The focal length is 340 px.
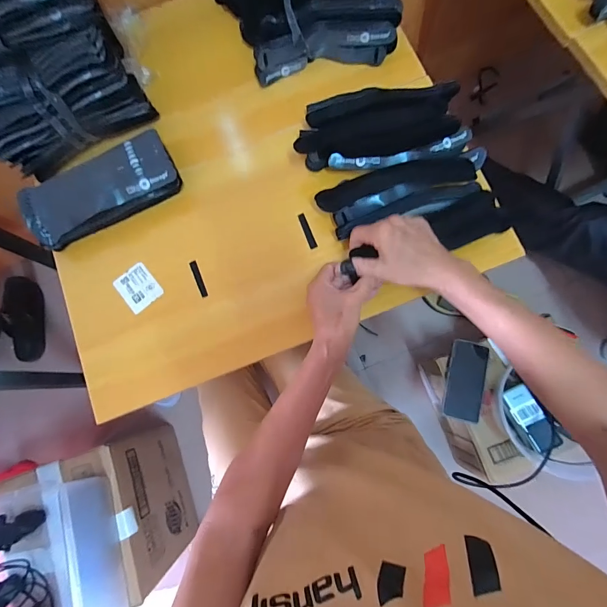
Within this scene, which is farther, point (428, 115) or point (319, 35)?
point (319, 35)

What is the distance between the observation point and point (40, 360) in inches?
40.92

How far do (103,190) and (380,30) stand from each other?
1.484 feet

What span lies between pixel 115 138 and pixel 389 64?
0.435 metres

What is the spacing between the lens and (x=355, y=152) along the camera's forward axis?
45.6 centimetres

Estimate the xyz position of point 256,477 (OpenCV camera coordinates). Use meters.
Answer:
(-0.044, 0.161, 0.307)

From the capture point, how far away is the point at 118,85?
455 millimetres

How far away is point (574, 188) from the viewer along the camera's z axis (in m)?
1.061

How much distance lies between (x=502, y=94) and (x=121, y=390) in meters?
1.308

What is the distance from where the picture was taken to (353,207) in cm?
45.3

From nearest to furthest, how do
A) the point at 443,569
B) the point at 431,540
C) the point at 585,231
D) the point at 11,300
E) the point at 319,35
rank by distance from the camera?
the point at 443,569, the point at 431,540, the point at 319,35, the point at 585,231, the point at 11,300

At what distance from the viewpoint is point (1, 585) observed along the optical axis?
0.558 metres

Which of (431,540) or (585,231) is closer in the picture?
(431,540)

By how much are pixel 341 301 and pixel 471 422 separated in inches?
20.75

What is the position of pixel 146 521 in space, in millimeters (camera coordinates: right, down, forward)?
(-316, 440, 659)

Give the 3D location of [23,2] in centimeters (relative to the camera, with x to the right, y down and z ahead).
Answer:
(-30.0, -32.2, 37.1)

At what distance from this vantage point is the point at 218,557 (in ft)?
0.855

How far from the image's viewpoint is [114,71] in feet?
1.453

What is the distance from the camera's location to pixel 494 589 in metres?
0.186

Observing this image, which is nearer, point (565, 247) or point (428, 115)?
point (428, 115)

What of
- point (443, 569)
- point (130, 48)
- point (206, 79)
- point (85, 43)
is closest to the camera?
point (443, 569)

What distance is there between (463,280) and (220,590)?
337 millimetres

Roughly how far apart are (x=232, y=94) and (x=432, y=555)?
0.696 metres
